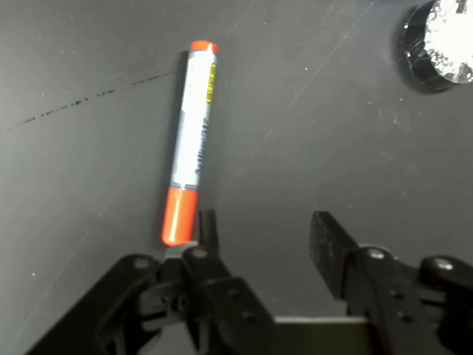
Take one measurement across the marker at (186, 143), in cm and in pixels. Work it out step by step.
Actual size: about 1.8 cm
Edges: (174, 141), (203, 146)
Apparent size = sqrt((203 - 174)^2 + (146 - 141)^2) = 29 px
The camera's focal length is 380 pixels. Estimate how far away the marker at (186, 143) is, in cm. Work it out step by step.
Depth = focal length * actual size / apparent size = 380 * 1.8 / 29 = 23.6 cm
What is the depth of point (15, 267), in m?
0.229
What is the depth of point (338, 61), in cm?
28.9
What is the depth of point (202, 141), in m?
0.242
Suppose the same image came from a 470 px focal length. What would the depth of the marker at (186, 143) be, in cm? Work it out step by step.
Depth = focal length * actual size / apparent size = 470 * 1.8 / 29 = 29.2 cm
